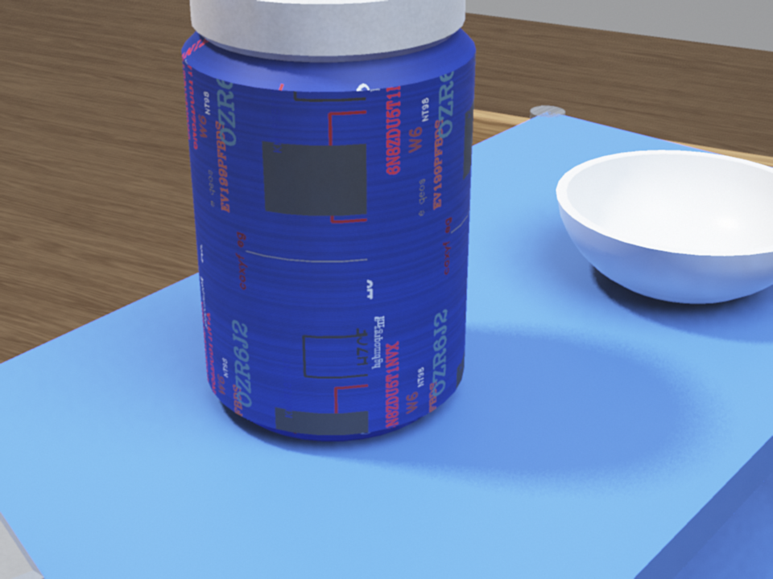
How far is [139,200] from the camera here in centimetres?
344.9

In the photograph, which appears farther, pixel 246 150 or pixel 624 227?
pixel 624 227

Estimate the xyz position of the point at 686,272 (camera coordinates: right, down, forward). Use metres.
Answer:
(0.085, -0.005, 0.344)

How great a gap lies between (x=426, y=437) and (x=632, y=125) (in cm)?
382.9

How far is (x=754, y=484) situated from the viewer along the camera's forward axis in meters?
0.309

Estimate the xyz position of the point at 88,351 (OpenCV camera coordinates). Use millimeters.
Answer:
(-84, 18, 345)

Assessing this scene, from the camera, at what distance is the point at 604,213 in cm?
40.2

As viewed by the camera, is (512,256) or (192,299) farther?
(512,256)

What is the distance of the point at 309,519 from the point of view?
0.911 feet

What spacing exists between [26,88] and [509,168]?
4159 mm

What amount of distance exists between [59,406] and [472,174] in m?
0.200

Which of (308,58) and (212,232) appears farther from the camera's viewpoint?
(212,232)

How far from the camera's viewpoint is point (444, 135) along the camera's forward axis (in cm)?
27.5

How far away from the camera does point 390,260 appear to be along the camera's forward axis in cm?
27.9

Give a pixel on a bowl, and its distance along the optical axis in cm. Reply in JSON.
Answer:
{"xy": [673, 217], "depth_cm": 40.8}

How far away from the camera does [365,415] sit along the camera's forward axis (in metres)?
0.296

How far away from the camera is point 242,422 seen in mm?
313
